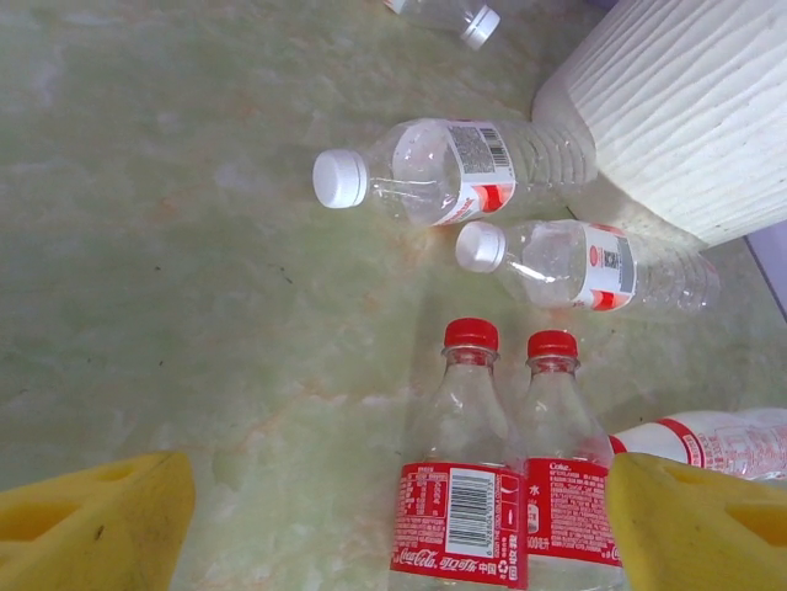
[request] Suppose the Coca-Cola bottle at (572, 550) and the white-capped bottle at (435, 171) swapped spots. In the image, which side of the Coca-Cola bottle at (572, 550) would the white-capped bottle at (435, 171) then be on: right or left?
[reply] right
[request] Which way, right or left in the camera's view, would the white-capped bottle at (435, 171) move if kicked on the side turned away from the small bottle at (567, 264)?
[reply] right
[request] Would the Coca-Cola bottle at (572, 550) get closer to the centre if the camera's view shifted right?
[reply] yes
